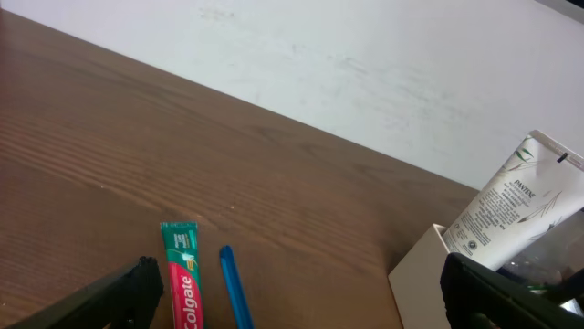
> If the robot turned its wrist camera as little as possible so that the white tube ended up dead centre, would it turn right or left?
right
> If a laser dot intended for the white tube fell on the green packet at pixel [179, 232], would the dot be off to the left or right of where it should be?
left
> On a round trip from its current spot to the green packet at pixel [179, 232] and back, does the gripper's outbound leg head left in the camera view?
yes
